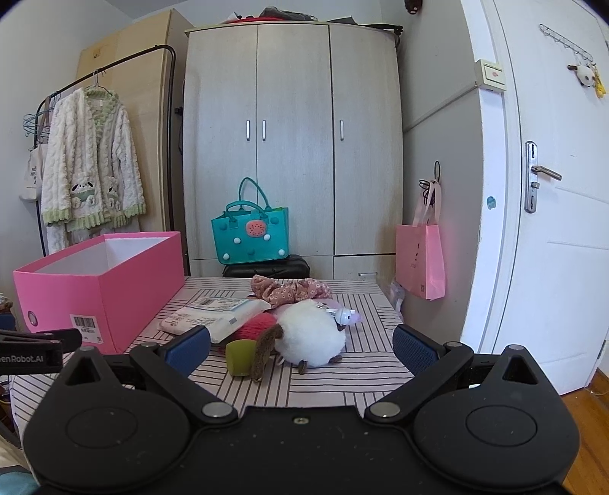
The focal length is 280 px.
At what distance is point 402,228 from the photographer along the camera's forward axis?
112.9cm

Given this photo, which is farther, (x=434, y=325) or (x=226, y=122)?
(x=226, y=122)

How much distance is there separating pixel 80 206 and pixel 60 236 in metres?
0.152

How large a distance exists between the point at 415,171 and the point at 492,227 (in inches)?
23.48

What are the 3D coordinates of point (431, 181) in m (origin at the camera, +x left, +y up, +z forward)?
(-0.486, 0.314, 0.950)

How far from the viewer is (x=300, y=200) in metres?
1.280

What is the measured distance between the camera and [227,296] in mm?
504

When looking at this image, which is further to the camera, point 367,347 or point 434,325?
point 434,325

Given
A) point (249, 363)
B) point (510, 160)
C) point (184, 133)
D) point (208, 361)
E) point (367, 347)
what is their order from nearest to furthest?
point (249, 363) < point (208, 361) < point (367, 347) < point (510, 160) < point (184, 133)

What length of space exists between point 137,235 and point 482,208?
2.889ft

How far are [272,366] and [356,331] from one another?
13.8cm

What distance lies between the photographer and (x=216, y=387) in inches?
10.44

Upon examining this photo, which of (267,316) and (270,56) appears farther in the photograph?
(270,56)

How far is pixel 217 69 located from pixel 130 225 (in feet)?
2.919

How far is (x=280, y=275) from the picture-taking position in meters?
1.127

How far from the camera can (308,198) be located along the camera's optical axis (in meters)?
1.280

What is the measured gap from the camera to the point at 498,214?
67.1 centimetres

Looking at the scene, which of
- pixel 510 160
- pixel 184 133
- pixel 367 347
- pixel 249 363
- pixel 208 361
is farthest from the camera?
pixel 184 133

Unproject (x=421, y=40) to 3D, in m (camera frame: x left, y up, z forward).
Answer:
(-0.524, 0.981, 0.862)

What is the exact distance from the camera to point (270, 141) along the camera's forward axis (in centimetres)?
119.6

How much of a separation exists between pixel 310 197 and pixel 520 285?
3.120 feet

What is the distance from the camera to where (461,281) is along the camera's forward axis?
80.0 centimetres

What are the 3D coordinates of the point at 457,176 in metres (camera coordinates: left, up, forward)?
(-0.519, 0.296, 0.808)
